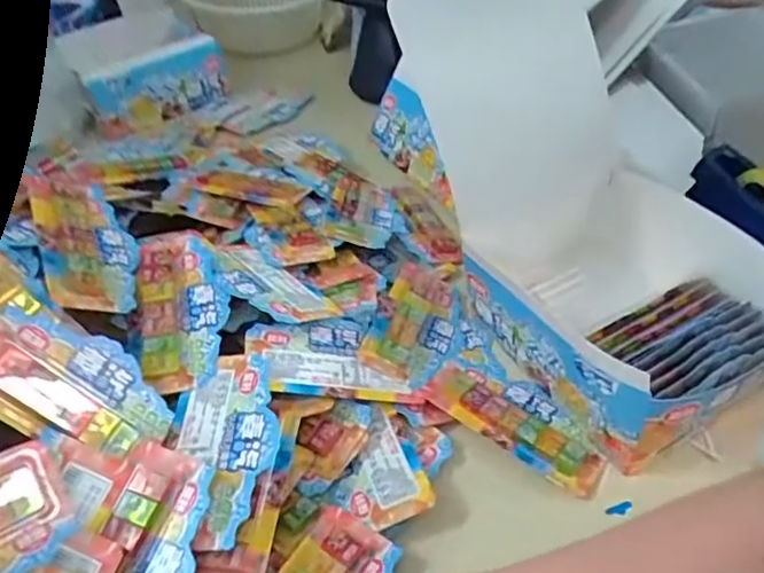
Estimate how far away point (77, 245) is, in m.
0.523
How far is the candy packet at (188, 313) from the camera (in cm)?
52.6
